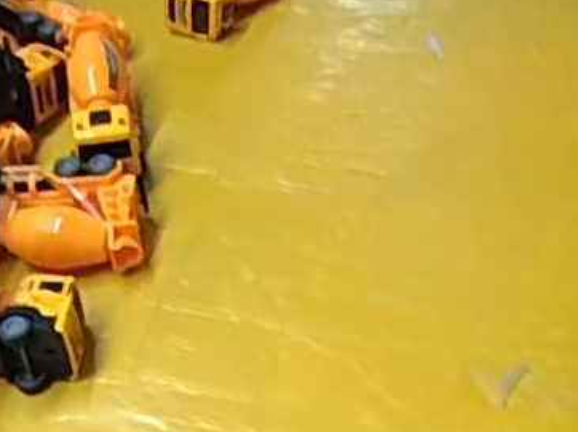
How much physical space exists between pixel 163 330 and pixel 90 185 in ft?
0.29

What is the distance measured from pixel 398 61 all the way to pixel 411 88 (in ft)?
0.10

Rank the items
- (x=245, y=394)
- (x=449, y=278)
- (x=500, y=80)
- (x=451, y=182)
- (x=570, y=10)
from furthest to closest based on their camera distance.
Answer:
1. (x=570, y=10)
2. (x=500, y=80)
3. (x=451, y=182)
4. (x=449, y=278)
5. (x=245, y=394)

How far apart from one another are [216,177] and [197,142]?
0.03 m

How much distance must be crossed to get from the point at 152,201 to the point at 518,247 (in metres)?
0.20

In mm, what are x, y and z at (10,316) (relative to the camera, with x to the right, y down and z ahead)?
(-125, 45, 434)

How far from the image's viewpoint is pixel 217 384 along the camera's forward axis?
442 millimetres

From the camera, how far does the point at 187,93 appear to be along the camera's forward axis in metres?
0.61

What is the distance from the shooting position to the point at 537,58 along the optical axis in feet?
2.04

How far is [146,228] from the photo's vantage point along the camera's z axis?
518mm

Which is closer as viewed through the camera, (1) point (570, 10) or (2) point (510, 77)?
(2) point (510, 77)

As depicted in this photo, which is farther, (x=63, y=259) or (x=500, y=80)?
(x=500, y=80)

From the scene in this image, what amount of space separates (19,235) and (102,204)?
44 millimetres

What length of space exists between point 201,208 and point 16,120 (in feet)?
0.42

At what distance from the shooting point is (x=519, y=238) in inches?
20.27

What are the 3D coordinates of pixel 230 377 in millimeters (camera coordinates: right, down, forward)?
(-27, 74, 445)

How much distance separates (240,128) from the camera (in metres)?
0.58

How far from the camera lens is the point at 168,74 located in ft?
2.06

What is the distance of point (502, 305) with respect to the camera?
0.48 meters

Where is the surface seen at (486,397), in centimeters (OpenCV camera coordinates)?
(8.8, 8.1, 43.5)

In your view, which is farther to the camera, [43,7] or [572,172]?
[43,7]

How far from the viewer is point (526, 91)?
59.5cm

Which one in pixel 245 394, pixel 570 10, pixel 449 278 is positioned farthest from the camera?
pixel 570 10
